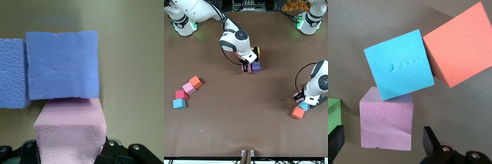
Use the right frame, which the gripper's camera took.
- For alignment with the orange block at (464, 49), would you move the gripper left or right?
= right
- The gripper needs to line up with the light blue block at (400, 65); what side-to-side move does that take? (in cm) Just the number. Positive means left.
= -1.8
